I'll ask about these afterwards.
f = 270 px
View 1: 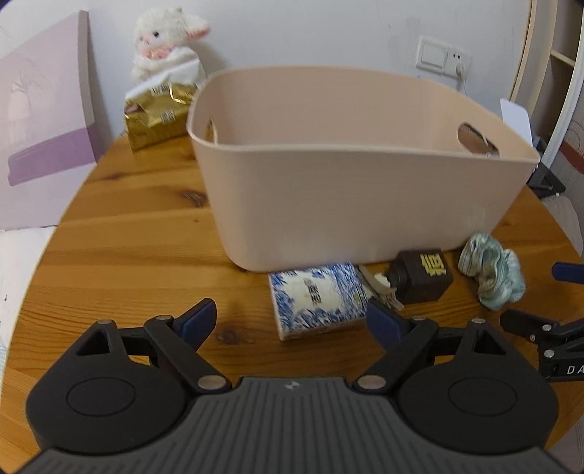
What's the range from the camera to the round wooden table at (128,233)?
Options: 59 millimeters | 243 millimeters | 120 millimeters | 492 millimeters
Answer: 243 millimeters
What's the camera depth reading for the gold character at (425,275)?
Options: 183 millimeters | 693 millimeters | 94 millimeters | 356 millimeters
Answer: 183 millimeters
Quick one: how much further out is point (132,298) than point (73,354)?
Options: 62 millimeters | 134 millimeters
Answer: 134 millimeters
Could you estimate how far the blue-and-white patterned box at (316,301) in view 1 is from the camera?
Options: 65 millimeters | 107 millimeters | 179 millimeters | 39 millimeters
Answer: 179 millimeters
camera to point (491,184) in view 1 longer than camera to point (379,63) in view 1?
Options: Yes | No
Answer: No
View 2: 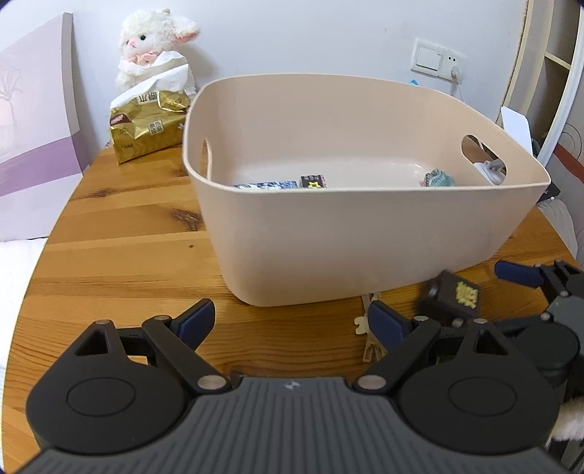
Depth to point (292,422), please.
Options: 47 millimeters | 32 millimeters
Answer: 47 millimeters
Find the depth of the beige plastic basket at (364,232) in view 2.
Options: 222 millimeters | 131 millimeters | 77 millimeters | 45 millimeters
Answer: 131 millimeters
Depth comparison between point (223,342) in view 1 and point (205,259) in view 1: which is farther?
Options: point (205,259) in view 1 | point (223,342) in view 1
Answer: point (205,259) in view 1
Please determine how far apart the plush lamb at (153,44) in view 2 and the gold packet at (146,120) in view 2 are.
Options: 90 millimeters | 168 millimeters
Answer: 168 millimeters
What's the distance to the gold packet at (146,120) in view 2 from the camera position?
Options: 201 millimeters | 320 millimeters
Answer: 320 millimeters
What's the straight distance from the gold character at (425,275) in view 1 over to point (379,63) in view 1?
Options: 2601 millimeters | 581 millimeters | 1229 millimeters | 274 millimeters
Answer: 581 millimeters
